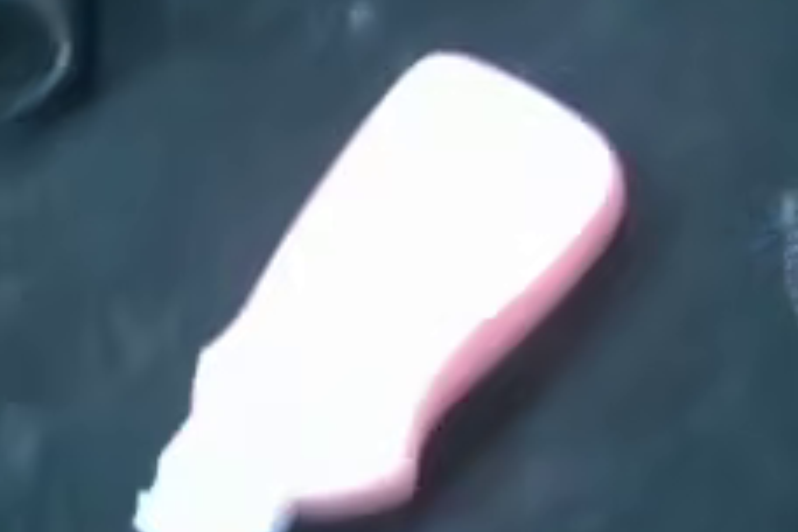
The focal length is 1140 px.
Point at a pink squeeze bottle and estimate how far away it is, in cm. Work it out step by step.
Pixel: (460, 215)
Edges: (275, 259), (454, 399)
Apparent span = √((454 − 275)² + (399 − 259)²) = 227 px
Real span ≈ 4.9 cm
Distance = focal length × real span ÷ apparent span = 1140 × 4.9 ÷ 227 = 24.6 cm
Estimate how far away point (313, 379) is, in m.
0.230
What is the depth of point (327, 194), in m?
0.246
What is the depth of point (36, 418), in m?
0.279
